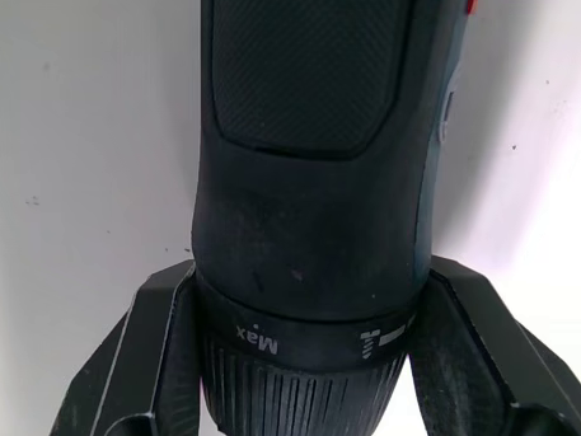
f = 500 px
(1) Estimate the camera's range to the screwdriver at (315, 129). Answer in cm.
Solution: About 6.5 cm.
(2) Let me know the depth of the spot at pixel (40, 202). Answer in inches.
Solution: About 4.4 in.
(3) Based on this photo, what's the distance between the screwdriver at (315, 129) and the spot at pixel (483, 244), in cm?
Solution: About 5.9 cm.
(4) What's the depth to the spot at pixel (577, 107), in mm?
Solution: About 94 mm.
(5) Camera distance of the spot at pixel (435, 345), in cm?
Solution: About 8.1 cm.
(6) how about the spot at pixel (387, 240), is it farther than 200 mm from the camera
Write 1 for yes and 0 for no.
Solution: 0
